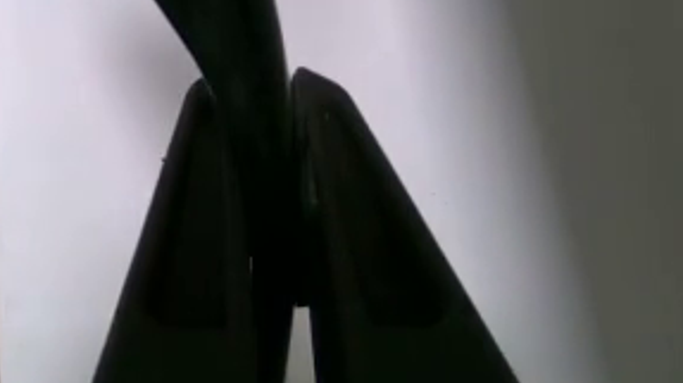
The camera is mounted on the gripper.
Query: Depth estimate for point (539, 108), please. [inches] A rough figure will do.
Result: The depth is 8 inches.
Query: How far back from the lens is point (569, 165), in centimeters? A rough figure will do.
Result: I'd estimate 20 centimeters.
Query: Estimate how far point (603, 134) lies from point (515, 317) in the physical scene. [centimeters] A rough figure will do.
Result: I get 5 centimeters.
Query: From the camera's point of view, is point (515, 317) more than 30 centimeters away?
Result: no
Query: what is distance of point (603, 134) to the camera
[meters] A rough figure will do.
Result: It's roughly 0.20 meters from the lens.
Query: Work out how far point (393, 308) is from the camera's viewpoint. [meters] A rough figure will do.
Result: About 0.08 meters from the camera.
